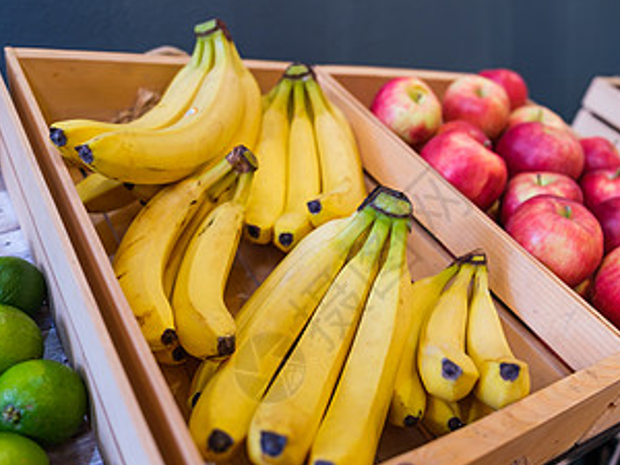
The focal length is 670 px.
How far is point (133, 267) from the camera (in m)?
0.436
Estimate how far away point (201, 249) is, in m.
0.456
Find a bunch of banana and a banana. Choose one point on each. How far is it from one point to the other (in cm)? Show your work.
Bunch of banana: at (315, 352), depth ~ 40.1 cm
Banana: at (366, 375), depth ~ 39.4 cm
Offset across the image ~ 3.3 cm
Depth offset = 40.1 - 39.4 = 0.7 cm
Distance = sqrt(offset across the image**2 + depth offset**2) = sqrt(3.3**2 + 0.7**2) = 3.4 cm
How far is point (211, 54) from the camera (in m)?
0.565
